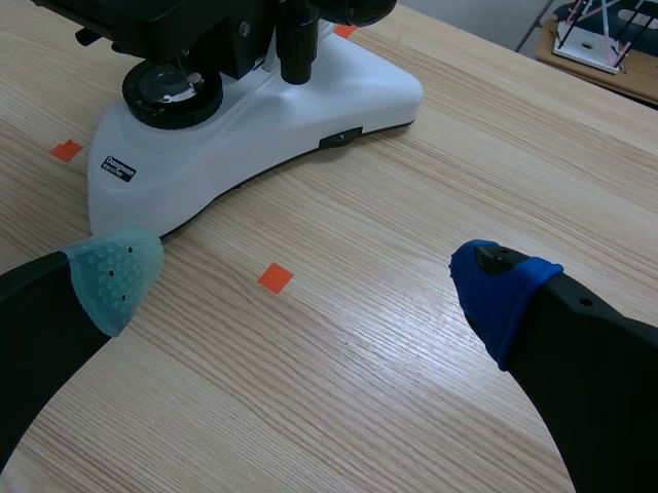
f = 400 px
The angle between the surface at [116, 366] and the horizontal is 0°.
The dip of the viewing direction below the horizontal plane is 61°.
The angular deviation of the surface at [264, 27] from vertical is 10°.
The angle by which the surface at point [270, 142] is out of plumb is 3°.
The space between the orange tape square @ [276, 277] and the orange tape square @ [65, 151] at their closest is 197 millimeters.
